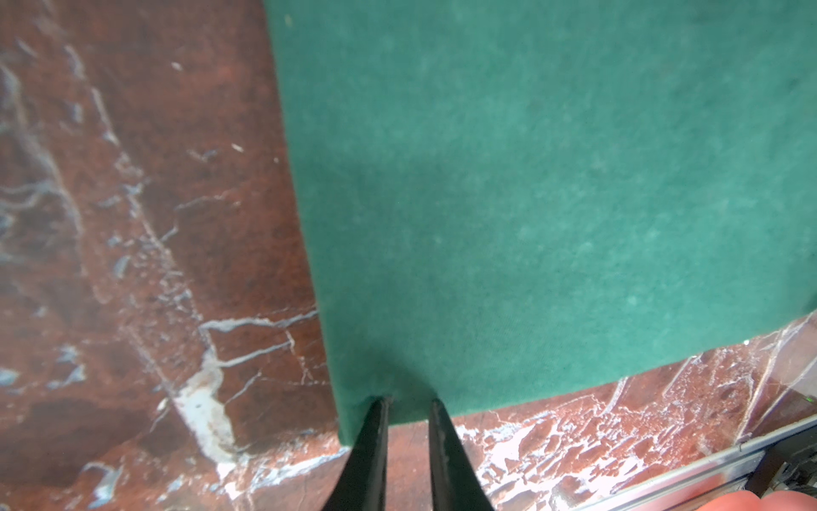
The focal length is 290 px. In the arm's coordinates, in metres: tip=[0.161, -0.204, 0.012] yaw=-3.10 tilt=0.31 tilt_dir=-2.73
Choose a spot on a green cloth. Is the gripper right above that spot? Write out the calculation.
Green cloth: pixel (554, 171)
Spot straight below the gripper: (400, 408)
Gap right in the image ≈ 0.037 m
Gap up in the image ≈ 0.074 m
Image right, in the arm's axes = (cos(yaw), sin(yaw)) = (cos(-3.10), sin(-3.10)) = (-0.999, -0.042)
Image up, in the arm's axes = (-sin(yaw), cos(yaw)) = (0.042, -0.999)
Move = gap right · image right + gap up · image up = 0.037 · (-0.999, -0.042) + 0.074 · (0.042, -0.999) = (-0.034, -0.075) m
Goal = tip + move = (0.161, -0.204) + (-0.034, -0.075) = (0.127, -0.279) m
Distance to move = √((-0.034)² + (-0.075)²) = 0.082 m
Lined up (within 0.02 m)? 0.082 ≥ 0.02, so no
